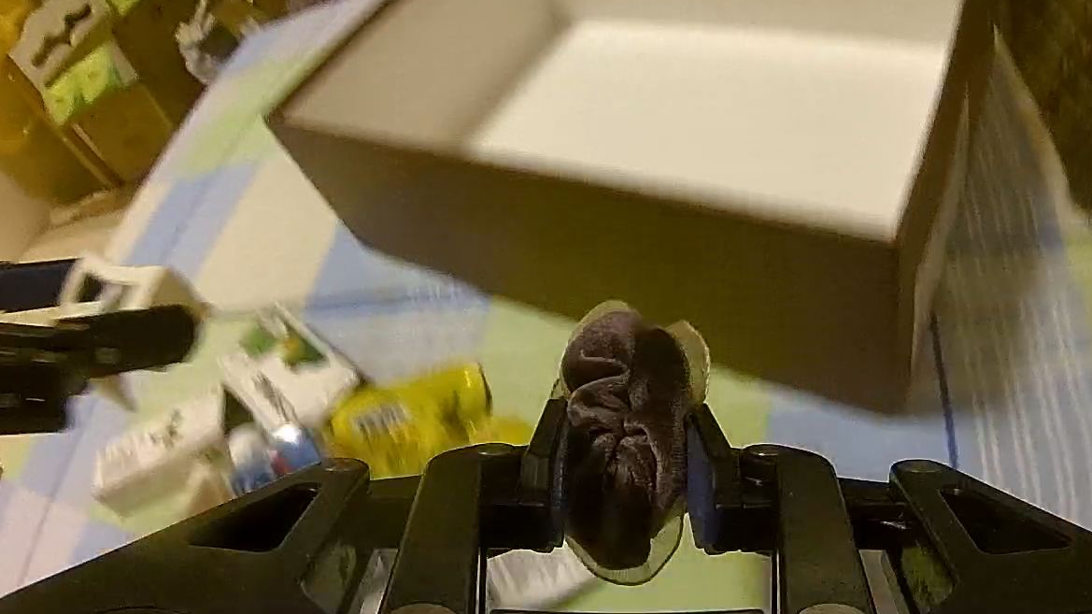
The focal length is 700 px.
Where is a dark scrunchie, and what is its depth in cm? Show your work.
Location: (625, 371)
Edge pixels: (623, 310), (633, 567)
Size in the image = √((633 - 623)² + (567 - 310)²) = 257 px
Physical size ≈ 5.0 cm
Distance from the camera = focal length × physical size / size in the image = 700 × 5.0 / 257 = 13.6 cm
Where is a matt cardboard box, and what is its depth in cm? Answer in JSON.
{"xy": [702, 105], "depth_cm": 42.4}
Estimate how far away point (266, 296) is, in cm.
44.4
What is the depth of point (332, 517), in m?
0.074
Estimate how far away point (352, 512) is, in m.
0.079
